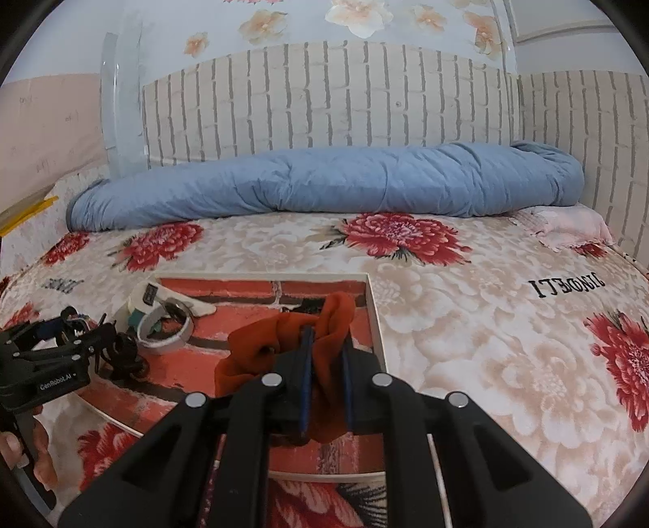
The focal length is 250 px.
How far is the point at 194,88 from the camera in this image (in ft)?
2.57

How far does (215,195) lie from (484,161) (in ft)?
2.47

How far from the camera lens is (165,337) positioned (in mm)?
254

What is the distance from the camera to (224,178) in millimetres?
607

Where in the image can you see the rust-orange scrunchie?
[283,345]

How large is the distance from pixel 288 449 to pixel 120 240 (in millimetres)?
749

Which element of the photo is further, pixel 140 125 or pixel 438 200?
pixel 140 125

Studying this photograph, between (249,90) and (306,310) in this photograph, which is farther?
(249,90)

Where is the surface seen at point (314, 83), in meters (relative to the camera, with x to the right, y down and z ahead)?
(-0.045, -0.730, 0.806)

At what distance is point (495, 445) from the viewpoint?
0.04 meters

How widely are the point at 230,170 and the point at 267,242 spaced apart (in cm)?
29.4

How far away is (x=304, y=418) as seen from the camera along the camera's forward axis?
6.5 centimetres

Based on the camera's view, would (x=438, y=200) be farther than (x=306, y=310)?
Yes

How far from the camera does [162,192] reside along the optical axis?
0.61 meters

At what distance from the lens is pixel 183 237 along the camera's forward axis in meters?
0.55

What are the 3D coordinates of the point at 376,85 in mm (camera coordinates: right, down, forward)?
(205, -729, 799)

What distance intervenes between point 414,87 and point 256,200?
0.81 metres

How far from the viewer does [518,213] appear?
559mm
